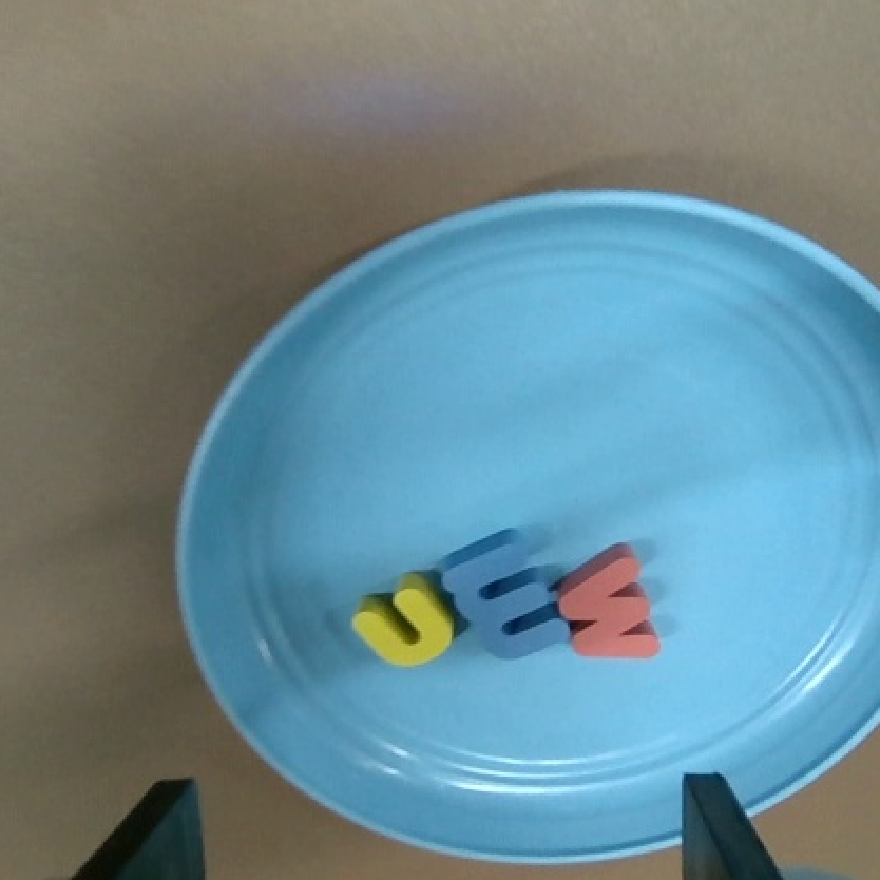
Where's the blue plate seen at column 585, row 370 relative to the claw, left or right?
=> right
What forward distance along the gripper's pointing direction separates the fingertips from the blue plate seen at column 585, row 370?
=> 45 mm
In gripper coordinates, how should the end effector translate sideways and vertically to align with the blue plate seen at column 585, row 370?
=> right: 32 mm; up: 84 mm
